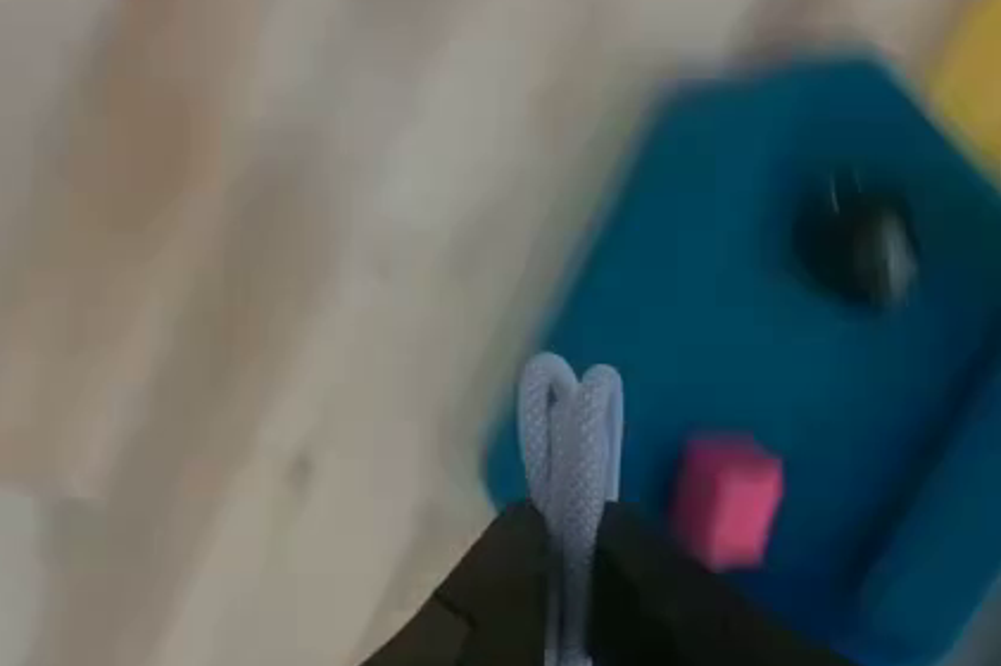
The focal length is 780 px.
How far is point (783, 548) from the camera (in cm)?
38.4
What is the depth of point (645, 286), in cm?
29.0
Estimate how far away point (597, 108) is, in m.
0.254
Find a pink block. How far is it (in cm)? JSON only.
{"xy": [728, 498], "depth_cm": 30.2}
